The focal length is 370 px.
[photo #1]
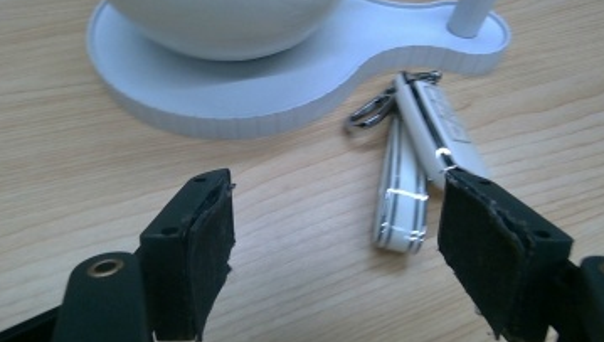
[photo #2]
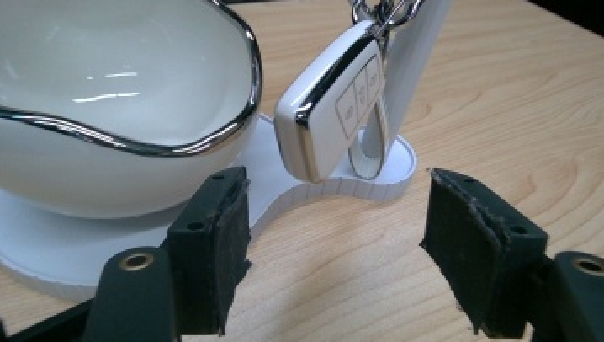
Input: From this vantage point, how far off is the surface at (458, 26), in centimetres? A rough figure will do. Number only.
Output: 45
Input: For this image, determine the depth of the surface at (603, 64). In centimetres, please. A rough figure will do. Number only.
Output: 41
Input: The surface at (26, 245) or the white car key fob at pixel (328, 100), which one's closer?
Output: white car key fob at pixel (328, 100)
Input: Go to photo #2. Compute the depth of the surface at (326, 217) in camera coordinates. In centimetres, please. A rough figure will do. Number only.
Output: 22
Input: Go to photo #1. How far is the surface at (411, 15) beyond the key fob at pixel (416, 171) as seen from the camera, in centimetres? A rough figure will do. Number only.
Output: 8
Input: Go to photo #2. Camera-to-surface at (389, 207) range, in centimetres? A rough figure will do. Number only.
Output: 23
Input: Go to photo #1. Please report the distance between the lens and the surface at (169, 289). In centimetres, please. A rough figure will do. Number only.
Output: 7
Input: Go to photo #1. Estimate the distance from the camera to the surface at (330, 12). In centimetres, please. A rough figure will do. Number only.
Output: 18
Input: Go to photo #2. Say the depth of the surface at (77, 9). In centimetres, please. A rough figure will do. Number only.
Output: 19
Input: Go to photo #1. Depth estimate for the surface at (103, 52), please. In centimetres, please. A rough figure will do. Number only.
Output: 20
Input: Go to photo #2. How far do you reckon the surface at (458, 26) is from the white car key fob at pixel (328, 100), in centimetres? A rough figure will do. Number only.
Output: 40
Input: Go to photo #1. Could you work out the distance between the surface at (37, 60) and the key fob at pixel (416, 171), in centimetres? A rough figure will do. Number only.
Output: 22
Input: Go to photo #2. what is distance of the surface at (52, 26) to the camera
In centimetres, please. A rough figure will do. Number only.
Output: 18
